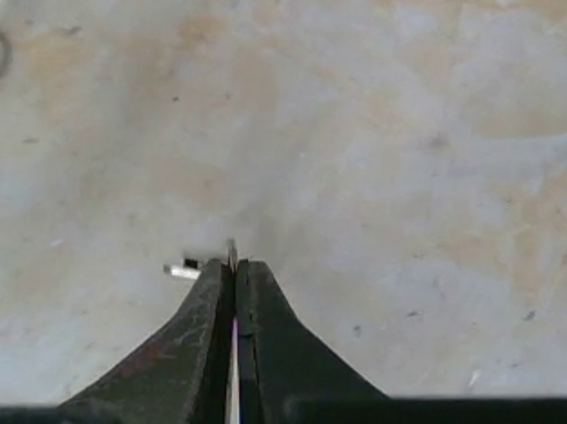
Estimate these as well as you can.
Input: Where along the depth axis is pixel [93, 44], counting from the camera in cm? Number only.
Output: 22.3
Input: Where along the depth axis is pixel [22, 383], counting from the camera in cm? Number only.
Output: 21.8
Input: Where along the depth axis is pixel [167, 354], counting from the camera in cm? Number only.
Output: 9.3
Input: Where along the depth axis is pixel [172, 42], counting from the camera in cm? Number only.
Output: 22.2
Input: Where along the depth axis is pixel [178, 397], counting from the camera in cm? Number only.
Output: 7.9
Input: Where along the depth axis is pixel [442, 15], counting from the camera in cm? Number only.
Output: 21.9
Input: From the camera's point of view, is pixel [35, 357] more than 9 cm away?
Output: Yes.
